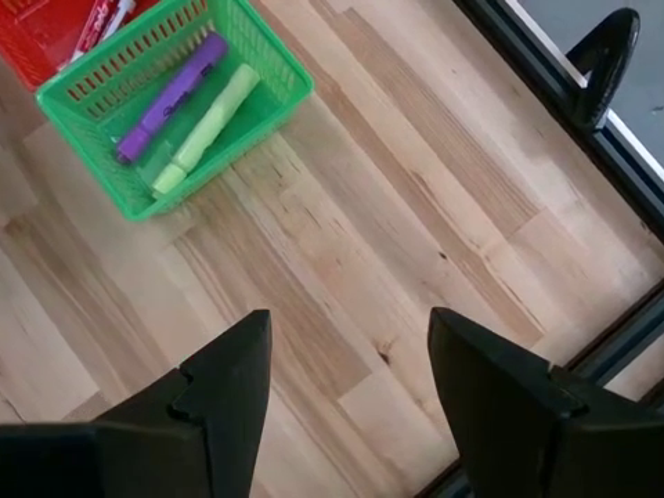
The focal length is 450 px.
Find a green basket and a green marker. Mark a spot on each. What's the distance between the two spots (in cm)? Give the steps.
Green basket: pixel (97, 98), depth ≈ 32.3 cm
Green marker: pixel (244, 80), depth ≈ 33.7 cm
Difference in the image plane ≈ 10.6 cm
Depth difference = 33.7 − 32.3 = 1.4 cm
Total distance = √(difference in the image plane² + depth difference²) = √(10.6² + 1.4²) = 10.7 cm
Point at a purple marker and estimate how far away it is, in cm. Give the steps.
Location: (210, 53)
Edges: (119, 160), (222, 37)
Span in the image = √((222 − 119)² + (160 − 37)²) = 160 px
Actual span ≈ 12.2 cm
Depth = focal length × actual span ÷ span in the image = 450 × 12.2 ÷ 160 = 34.3 cm
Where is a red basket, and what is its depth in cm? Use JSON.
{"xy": [32, 28], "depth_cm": 35.1}
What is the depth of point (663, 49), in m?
1.296
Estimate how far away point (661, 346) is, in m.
0.334
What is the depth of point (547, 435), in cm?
6.1
